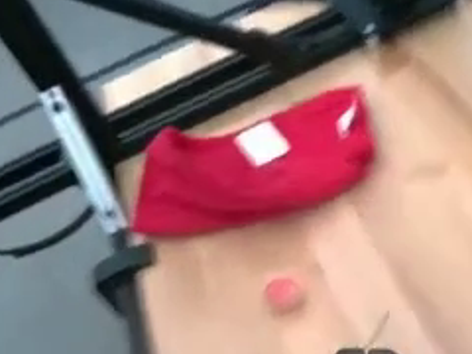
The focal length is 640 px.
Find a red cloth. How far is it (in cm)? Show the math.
Location: (207, 189)
Endpoints: (140, 191), (372, 138)
Span in pixels = √((372 - 140)² + (191 - 138)²) = 238 px
True span ≈ 22.1 cm
Depth = focal length · true span / span in pixels = 640 · 22.1 / 238 = 59.4 cm
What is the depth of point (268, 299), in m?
0.491
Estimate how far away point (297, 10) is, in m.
0.777
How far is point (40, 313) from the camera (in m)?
1.805
